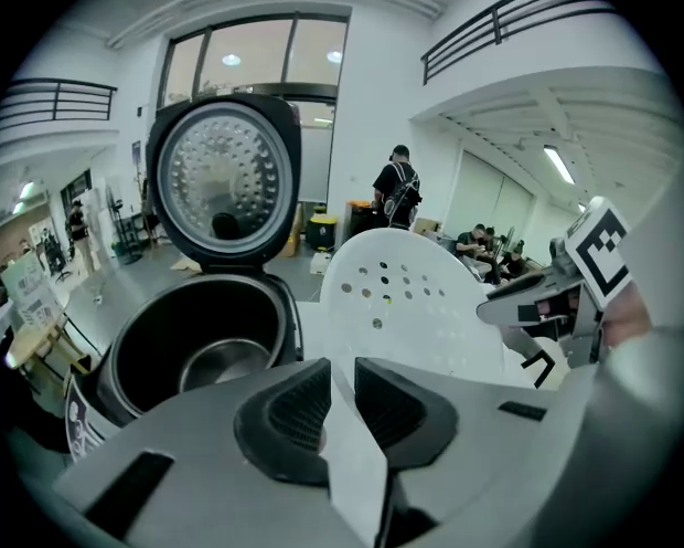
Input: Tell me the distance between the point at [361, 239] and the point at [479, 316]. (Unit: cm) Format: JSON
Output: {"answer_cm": 16}
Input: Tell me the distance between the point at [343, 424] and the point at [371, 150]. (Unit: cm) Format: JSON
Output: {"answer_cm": 310}
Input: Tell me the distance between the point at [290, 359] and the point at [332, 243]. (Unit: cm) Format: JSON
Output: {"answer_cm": 264}
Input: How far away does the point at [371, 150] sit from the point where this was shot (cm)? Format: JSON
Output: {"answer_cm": 231}
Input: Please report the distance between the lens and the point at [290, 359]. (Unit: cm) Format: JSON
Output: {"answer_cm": 16}
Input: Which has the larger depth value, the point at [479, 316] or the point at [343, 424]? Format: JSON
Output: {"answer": "point at [343, 424]"}
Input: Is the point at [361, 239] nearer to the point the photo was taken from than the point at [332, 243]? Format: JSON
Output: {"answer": true}
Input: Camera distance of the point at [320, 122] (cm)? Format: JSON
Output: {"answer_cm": 216}
